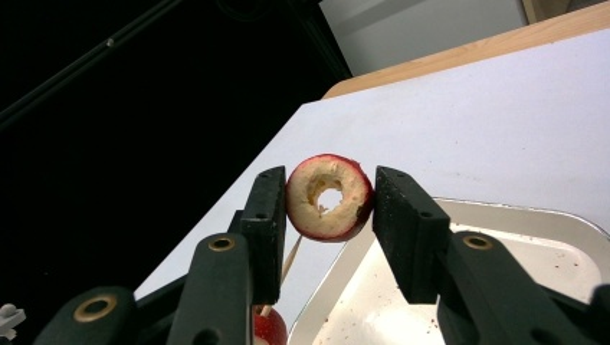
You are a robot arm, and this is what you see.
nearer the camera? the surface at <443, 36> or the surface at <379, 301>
surface at <379, 301>
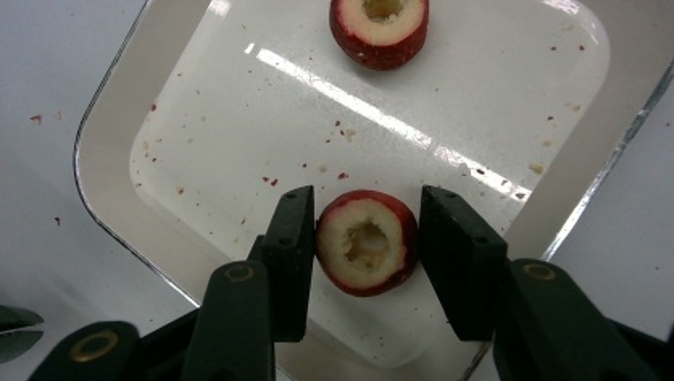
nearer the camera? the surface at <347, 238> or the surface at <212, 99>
surface at <347, 238>
